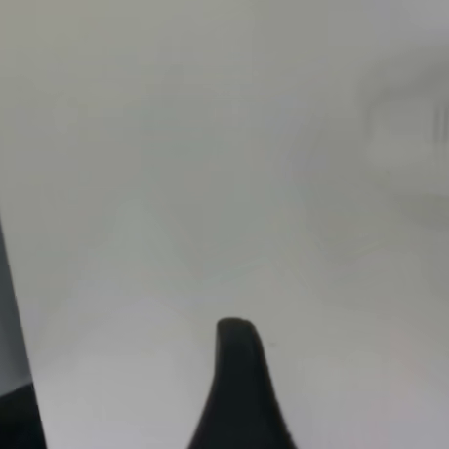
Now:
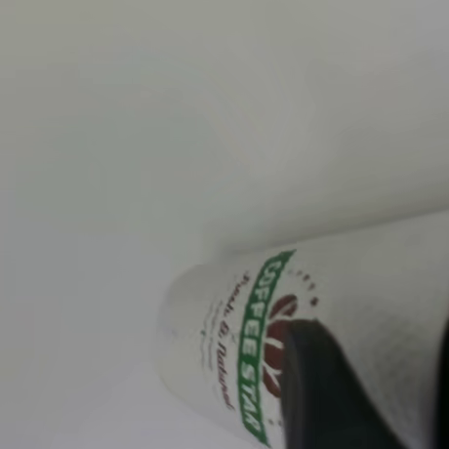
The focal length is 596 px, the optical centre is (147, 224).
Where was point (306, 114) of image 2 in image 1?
[439, 22]
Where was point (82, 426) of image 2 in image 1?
[157, 236]
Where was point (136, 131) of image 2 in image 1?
[290, 12]
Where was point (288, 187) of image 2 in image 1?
[412, 68]
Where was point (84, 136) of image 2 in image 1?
[235, 8]
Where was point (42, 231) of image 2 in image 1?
[161, 79]
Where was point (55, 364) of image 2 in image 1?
[141, 188]
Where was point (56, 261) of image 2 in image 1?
[169, 104]
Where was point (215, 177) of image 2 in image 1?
[353, 54]
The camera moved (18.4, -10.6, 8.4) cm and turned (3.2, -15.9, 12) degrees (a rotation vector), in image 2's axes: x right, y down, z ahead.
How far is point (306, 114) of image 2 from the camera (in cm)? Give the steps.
In image 1: (439, 22)
Lens distortion: small
With the camera's turn undone = (439, 22) rotated by (-3.2, 15.9, -12) degrees = (613, -60)
Parallax in x = 613 - 306 = 307 px
Pixels from centre = 613 - 147 = 466 px
Depth = (focal length * move right - pixels from centre * move ahead) / parallax = (596 * 18.4 - 466 * 8.4) / 307 = (10966.4 - 3914.4) / 307 = 7052 / 307 = 23.0 cm
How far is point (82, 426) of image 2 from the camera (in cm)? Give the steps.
In image 1: (157, 236)
Lens distortion: small
With the camera's turn undone = (157, 236) rotated by (-3.2, 15.9, -12) degrees = (333, 250)
Parallax in x = 333 - 82 = 251 px
Pixels from centre = 333 - 147 = 186 px
Depth = (focal length * move right - pixels from centre * move ahead) / parallax = (596 * 18.4 - 186 * 8.4) / 251 = (10966.4 - 1562.4) / 251 = 9404 / 251 = 37.5 cm
